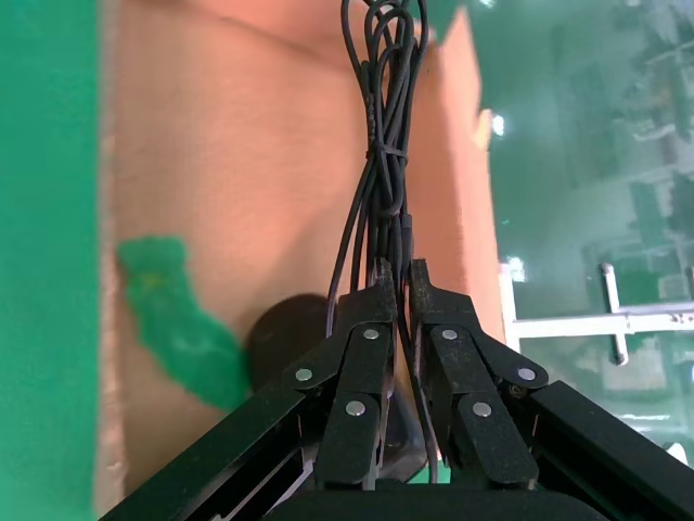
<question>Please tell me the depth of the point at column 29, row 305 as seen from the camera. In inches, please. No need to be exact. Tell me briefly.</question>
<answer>Maybe 7 in.</answer>
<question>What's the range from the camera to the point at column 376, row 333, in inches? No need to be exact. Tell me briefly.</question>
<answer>Maybe 4 in.</answer>
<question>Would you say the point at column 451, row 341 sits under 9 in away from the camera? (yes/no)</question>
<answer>yes</answer>
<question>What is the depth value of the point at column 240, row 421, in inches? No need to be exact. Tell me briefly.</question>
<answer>Somewhere near 3 in.</answer>
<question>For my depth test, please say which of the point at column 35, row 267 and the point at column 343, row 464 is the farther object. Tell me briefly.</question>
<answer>Farther: the point at column 35, row 267</answer>
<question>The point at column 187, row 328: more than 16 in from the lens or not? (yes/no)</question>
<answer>no</answer>
